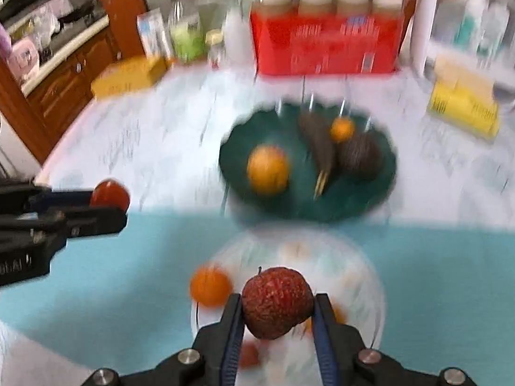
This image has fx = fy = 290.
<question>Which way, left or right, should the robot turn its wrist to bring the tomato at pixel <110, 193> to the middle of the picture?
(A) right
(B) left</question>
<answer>(B)</answer>
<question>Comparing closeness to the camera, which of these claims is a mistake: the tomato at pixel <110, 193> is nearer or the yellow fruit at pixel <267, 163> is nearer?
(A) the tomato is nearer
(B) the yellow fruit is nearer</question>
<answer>(B)</answer>
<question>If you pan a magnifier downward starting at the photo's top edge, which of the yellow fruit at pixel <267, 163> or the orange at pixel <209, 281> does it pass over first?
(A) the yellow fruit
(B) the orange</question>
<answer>(A)</answer>
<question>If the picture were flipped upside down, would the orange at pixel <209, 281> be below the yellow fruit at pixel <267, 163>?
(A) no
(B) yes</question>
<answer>(A)</answer>
